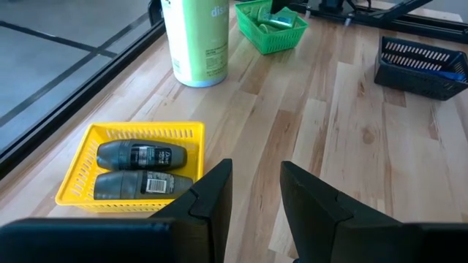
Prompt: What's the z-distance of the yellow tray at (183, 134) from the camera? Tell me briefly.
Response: Looks like 32.7cm.

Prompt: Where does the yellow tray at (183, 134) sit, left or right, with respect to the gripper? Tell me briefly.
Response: Easy: left.

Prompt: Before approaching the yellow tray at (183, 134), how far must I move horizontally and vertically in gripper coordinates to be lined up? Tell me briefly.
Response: Shift 8.3cm left and 5.7cm down.

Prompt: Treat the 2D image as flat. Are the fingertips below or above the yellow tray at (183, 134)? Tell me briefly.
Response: The fingertips appear below the yellow tray at (183, 134) in the 2D image.

